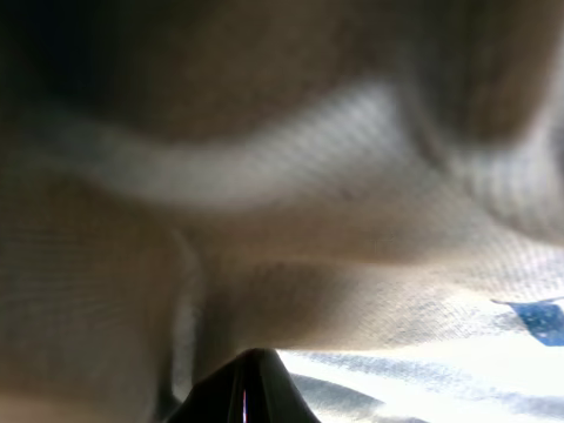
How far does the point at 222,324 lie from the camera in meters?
0.110

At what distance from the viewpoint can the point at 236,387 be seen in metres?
0.070

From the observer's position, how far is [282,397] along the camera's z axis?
6.1 centimetres

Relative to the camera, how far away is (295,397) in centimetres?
6.2
